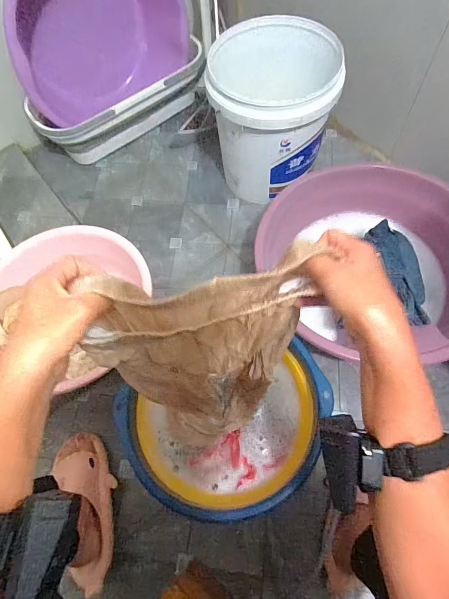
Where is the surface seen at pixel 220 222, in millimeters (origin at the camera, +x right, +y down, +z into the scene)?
(-10, -221, 1015)

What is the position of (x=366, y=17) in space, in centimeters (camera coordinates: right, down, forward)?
(36.1, -71.6, 89.8)

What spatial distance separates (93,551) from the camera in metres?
0.622

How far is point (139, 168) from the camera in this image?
3.807ft

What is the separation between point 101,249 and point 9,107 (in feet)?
3.073

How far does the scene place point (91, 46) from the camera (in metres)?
1.136

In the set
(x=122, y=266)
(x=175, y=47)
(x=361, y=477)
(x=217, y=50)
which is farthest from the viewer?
(x=175, y=47)

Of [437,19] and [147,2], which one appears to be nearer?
[437,19]

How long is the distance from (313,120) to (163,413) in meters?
0.700

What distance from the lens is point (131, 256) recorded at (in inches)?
29.62

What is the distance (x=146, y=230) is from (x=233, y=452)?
0.653 meters

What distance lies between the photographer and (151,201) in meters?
1.070

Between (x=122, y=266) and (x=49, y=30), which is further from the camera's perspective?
(x=49, y=30)

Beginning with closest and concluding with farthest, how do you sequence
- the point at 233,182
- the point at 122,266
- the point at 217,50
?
the point at 122,266 < the point at 217,50 < the point at 233,182

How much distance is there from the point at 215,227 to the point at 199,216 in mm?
62

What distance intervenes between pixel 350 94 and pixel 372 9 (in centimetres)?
21.1

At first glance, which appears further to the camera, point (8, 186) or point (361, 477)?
point (8, 186)

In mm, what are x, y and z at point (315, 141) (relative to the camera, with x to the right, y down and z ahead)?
(229, -397, 890)

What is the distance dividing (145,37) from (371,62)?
2.339 ft

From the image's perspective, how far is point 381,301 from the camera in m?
0.287

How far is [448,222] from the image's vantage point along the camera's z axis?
80.9 cm

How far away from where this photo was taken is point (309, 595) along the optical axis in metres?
0.616

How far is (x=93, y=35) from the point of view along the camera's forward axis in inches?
44.12
